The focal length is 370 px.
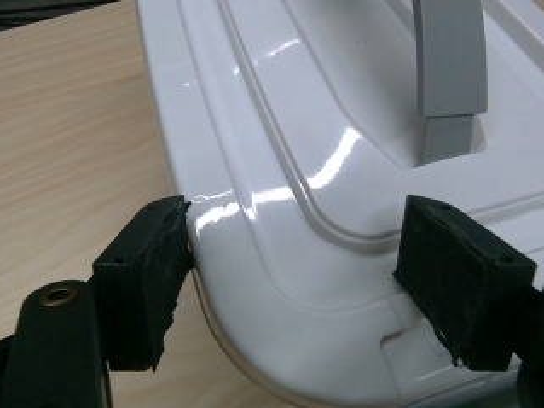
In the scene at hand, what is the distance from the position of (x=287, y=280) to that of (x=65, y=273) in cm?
18.6

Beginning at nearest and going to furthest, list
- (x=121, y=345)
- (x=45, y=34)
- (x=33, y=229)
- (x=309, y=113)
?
(x=121, y=345) → (x=309, y=113) → (x=33, y=229) → (x=45, y=34)

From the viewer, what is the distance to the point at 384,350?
0.093 meters

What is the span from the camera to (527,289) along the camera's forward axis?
7.1cm

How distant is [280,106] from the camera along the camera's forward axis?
0.529ft

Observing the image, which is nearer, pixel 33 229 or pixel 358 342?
pixel 358 342

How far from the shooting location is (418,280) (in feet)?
0.305

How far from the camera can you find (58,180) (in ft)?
0.871

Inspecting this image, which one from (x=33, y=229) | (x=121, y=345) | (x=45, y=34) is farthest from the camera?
(x=45, y=34)

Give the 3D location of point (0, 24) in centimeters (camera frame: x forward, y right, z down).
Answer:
(128.0, -95.8, -63.3)

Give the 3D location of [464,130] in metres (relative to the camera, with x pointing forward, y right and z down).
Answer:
(0.145, 0.075, -0.029)

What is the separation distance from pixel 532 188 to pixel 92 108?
0.991ft

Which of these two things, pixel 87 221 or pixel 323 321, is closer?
pixel 323 321

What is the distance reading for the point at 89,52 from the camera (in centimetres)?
33.4

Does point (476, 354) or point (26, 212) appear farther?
point (26, 212)

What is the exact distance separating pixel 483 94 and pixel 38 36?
37.9 centimetres

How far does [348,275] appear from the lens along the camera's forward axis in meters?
0.111

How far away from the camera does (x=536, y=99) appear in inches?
6.85

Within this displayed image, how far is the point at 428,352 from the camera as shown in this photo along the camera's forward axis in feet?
0.305

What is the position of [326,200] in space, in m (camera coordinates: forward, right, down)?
(0.126, 0.018, -0.001)

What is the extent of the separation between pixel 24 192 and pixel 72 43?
0.532 feet

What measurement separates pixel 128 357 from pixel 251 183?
2.83 inches

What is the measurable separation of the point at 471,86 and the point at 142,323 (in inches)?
5.40
